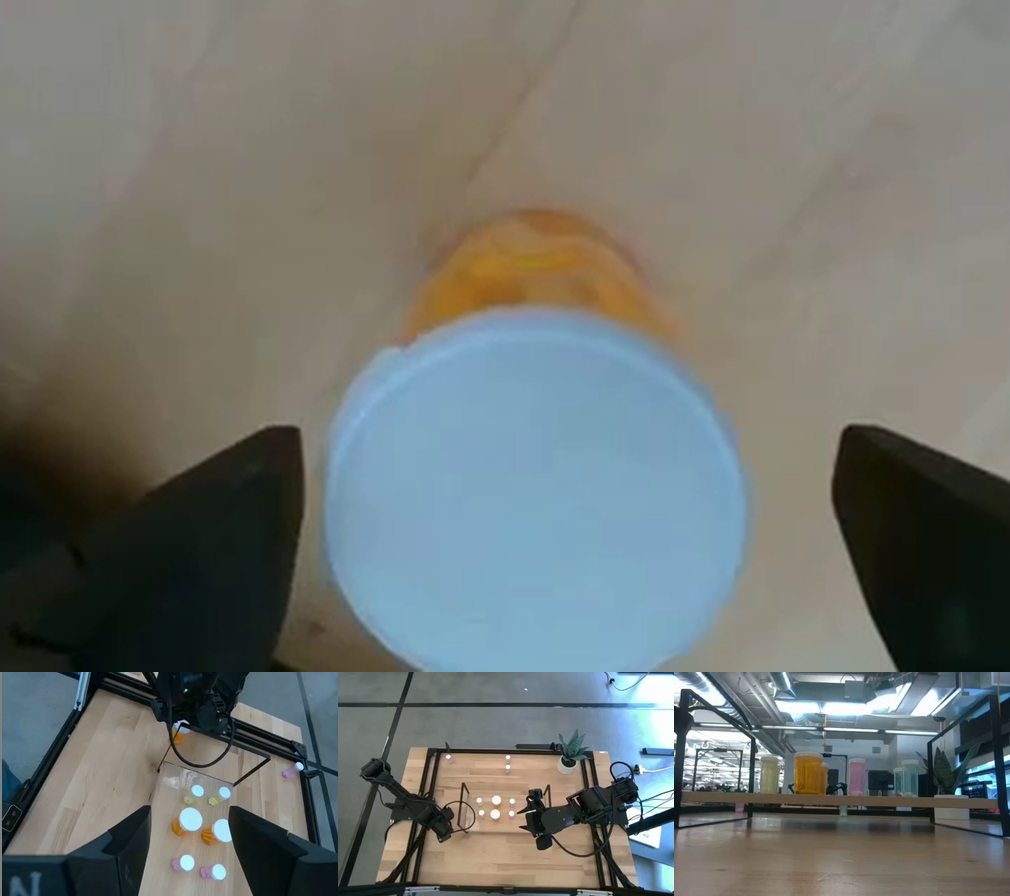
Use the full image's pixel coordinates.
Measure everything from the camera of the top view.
Tell me the gap between the fingertips and the upright orange bottle near (534,460).
(a) 1 centimeter (b) 2 centimeters
-> (b) 2 centimeters
